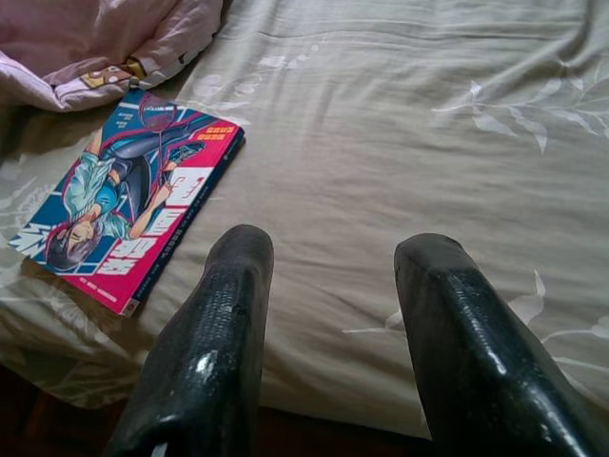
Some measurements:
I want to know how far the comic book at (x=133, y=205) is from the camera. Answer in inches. Maybe 14.3 inches.
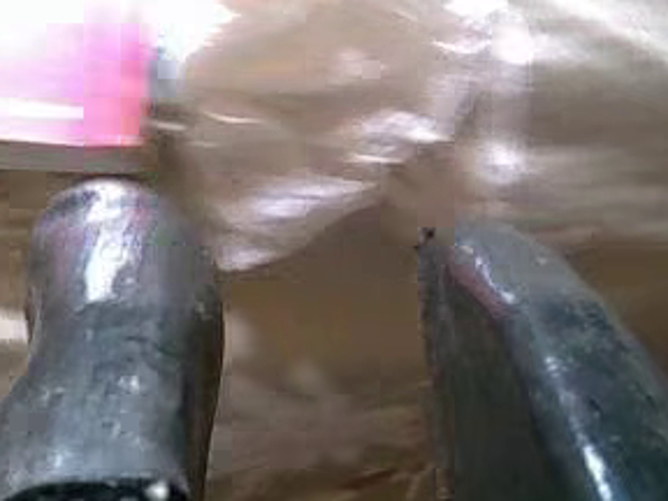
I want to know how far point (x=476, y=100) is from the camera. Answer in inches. Maybe 7.9 inches.
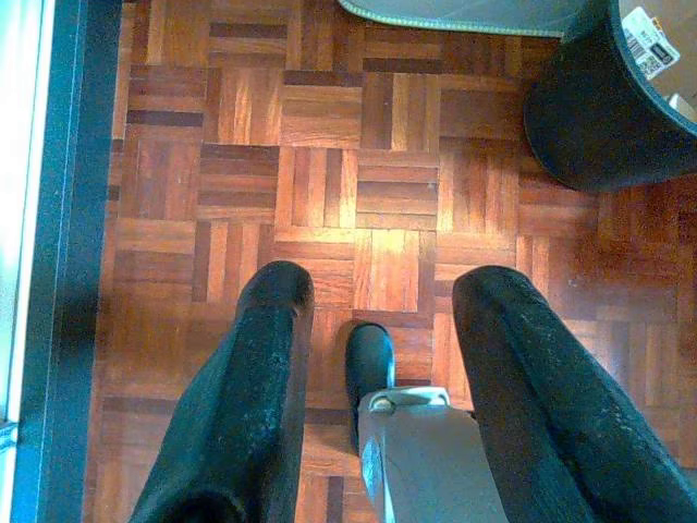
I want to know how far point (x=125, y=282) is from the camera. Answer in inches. Maybe 26.8 inches.
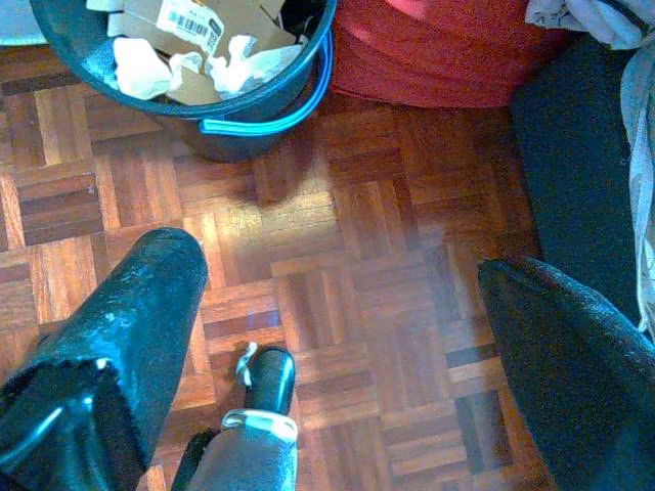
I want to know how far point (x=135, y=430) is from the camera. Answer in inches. Maybe 2.5 inches.
